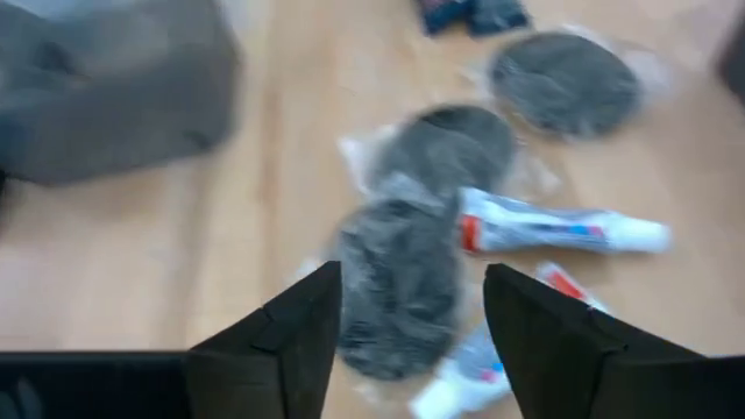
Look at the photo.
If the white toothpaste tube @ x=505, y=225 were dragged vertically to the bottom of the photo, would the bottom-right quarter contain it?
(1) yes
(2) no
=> 1
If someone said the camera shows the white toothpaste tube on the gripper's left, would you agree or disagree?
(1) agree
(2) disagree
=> 2
